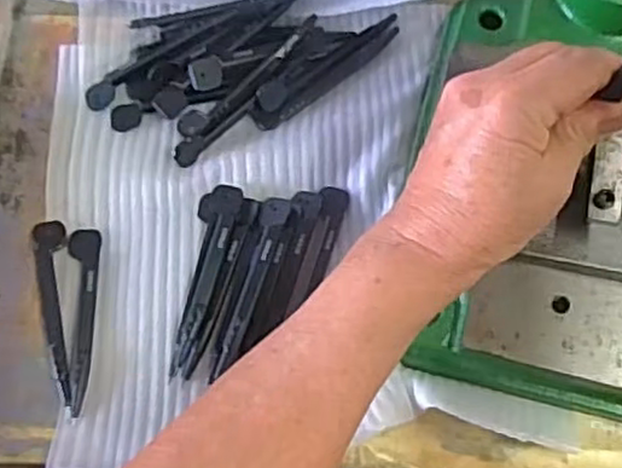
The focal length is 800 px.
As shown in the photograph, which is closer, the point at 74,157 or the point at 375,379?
the point at 375,379

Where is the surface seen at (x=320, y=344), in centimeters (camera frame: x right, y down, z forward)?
(0.4, 4.1, 30.1)

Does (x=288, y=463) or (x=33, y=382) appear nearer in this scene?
(x=288, y=463)

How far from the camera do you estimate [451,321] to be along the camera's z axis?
1.269 ft

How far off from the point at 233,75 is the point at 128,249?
0.11 m

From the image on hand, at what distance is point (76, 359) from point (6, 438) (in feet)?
0.16

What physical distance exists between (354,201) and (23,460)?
8.29 inches

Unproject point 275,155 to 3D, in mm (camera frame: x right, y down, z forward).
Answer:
(-19, -43, 436)

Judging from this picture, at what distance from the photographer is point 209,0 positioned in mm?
475

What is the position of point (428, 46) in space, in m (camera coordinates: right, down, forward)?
(0.068, -0.109, 0.461)

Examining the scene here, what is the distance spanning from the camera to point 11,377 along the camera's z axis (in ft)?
1.33

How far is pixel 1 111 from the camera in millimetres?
457

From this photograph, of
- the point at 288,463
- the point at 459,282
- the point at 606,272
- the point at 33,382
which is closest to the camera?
the point at 288,463

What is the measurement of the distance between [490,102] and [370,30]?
7.07 inches

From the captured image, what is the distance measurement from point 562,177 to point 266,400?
14.6cm

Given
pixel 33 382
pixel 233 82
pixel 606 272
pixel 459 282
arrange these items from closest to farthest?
pixel 459 282 → pixel 606 272 → pixel 33 382 → pixel 233 82

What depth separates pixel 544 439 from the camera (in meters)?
0.37

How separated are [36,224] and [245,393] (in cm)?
19.6

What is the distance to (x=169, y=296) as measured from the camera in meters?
0.42

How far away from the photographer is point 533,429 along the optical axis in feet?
1.23

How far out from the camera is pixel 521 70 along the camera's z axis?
0.30 metres

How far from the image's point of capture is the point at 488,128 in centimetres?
30.0

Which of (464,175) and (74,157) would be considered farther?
(74,157)
